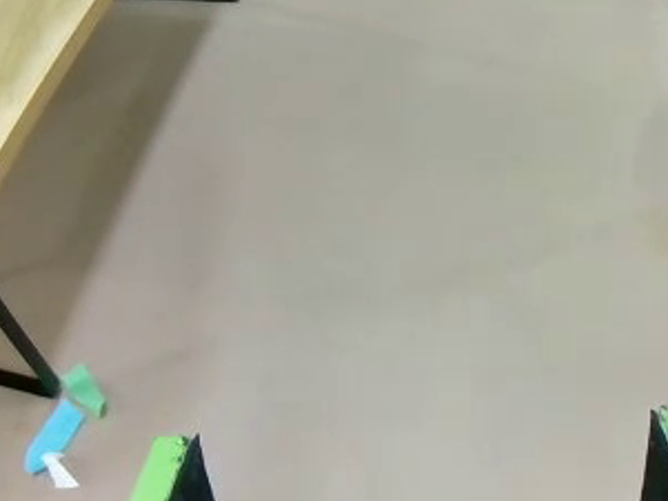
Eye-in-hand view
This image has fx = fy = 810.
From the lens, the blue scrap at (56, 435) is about 47.0 centimetres away.
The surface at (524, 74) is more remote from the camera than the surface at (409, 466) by 18.0 centimetres.
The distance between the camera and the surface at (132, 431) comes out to 47.1 centimetres.
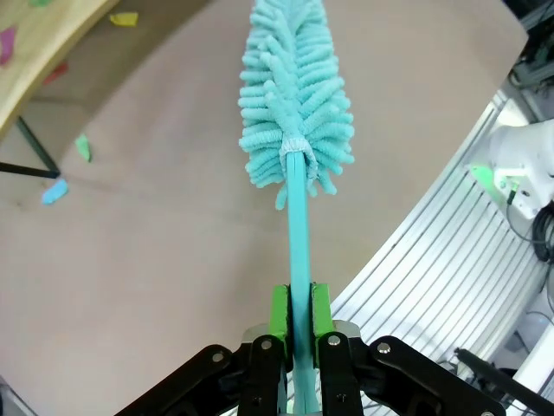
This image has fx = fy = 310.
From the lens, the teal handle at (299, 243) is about 14.5 centimetres away.
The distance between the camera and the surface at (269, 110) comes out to 15.9 centimetres.
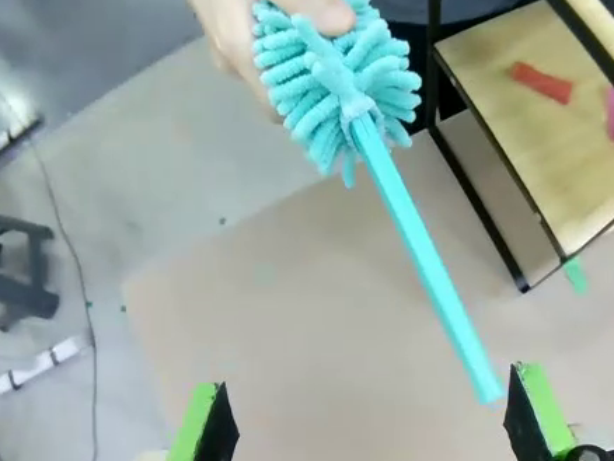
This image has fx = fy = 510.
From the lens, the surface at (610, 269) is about 45.6 centimetres away.
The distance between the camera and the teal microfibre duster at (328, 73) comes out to 23.9 centimetres.
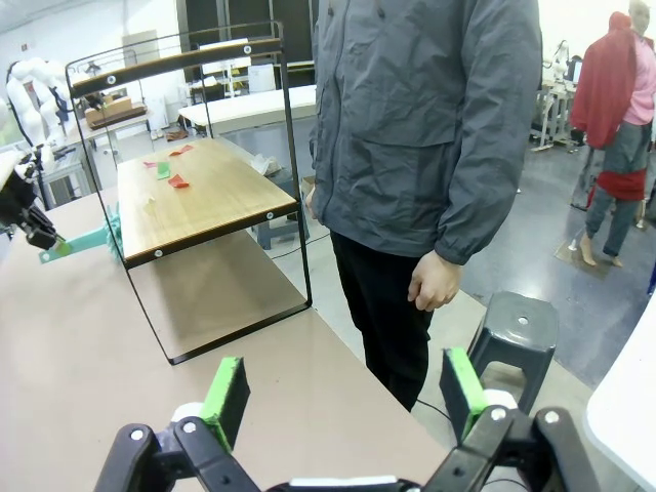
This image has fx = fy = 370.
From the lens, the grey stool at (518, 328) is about 102.4 centimetres away.
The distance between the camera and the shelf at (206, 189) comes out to 47.1 centimetres.
